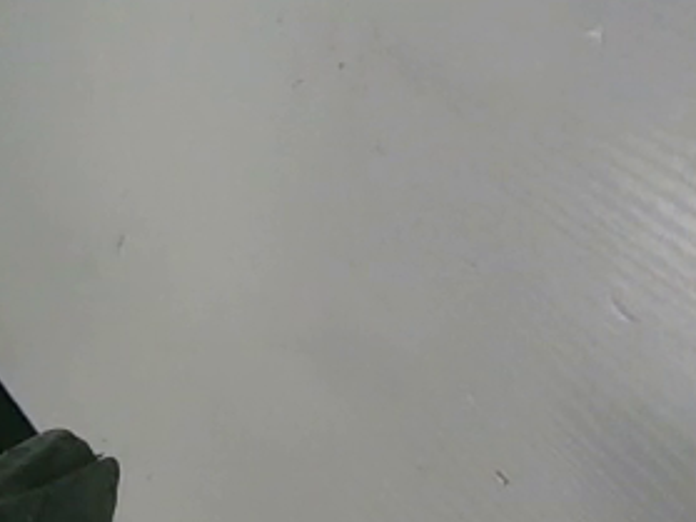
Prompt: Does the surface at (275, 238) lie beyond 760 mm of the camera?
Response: no

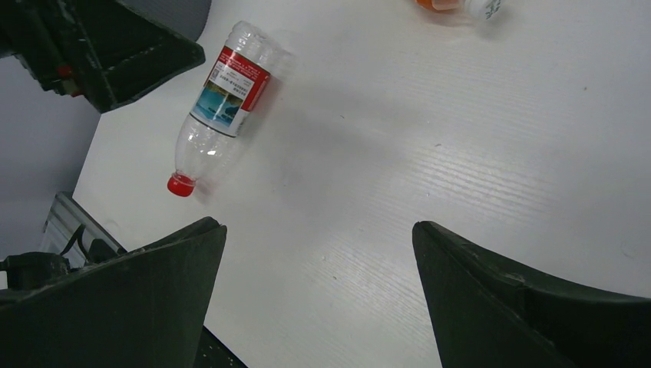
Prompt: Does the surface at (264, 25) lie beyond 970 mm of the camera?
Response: no

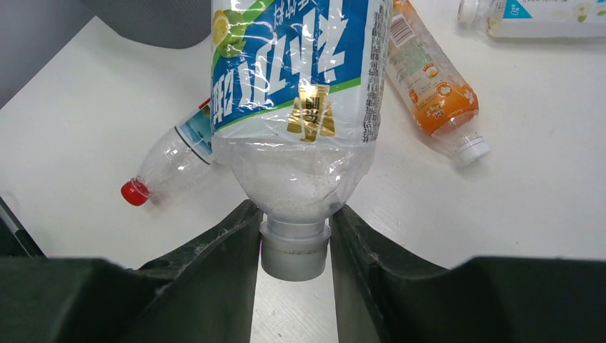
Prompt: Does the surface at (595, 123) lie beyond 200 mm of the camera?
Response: yes

